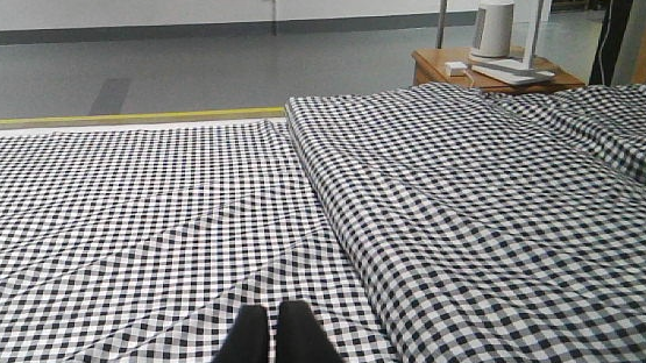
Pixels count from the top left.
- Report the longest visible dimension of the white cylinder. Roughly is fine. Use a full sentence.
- The longest measurement of the white cylinder is around 18 centimeters.
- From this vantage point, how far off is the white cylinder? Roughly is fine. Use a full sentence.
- The white cylinder is at a depth of 191 centimeters.
